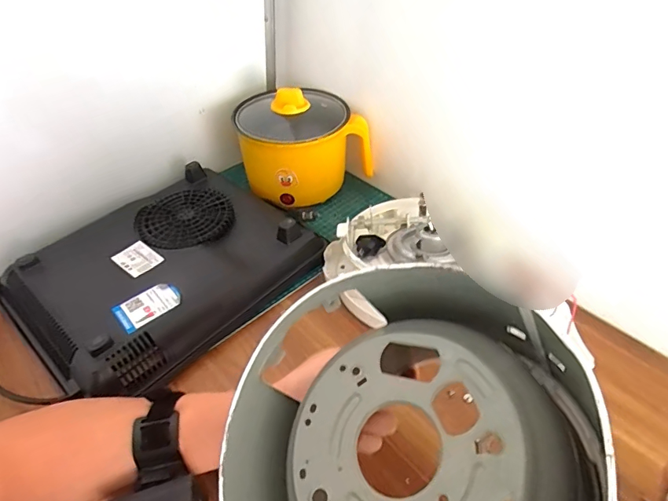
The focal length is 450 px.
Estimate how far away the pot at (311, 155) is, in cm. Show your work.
Opposite edges: (239, 147), (371, 147)
Actual span: about 20.3 cm
Span in pixels = 371 - 239 = 132 px
Depth = focal length * actual span / span in pixels = 450 * 20.3 / 132 = 69.2 cm
